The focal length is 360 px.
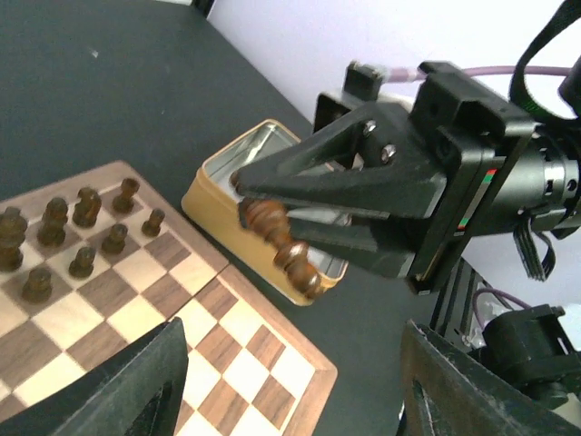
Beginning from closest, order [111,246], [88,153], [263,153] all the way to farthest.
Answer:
[111,246] < [88,153] < [263,153]

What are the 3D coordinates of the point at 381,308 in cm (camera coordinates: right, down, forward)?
(11.5, 11.3, 45.6)

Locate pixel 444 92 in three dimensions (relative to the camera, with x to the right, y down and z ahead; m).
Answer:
(0.062, -0.052, 0.143)

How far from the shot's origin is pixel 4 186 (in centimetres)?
28.3

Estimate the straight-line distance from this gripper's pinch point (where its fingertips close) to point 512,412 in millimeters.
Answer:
54

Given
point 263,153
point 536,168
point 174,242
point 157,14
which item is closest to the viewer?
point 536,168

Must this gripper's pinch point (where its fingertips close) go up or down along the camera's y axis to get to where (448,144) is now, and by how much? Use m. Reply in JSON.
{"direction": "up", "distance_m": 0.062}

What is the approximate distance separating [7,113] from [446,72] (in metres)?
0.373

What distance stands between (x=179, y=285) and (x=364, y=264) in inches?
7.11

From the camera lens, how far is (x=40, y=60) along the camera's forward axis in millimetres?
387

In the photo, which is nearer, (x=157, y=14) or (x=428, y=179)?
(x=428, y=179)

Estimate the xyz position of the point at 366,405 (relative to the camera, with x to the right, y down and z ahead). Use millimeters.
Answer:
(74, 184, 351)

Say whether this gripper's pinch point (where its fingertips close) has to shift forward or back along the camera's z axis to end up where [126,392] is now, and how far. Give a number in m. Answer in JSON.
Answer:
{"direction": "back", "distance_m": 0.031}

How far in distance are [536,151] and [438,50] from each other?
504 millimetres

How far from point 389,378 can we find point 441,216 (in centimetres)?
30.4

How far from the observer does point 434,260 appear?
0.171 metres

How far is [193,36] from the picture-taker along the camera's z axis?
2.045 ft

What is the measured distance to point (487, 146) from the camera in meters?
0.130

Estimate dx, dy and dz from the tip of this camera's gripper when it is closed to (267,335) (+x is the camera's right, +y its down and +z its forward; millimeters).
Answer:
(-22, 67, 211)

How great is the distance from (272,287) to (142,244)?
0.141m

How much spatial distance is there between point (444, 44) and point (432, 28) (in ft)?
0.104

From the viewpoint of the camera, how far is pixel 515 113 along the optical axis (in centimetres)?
12.7

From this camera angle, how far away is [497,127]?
0.128 meters

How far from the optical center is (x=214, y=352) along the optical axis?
0.892 feet

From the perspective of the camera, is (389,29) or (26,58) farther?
(389,29)

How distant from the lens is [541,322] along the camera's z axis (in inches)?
13.62

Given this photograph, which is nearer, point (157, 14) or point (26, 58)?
point (26, 58)
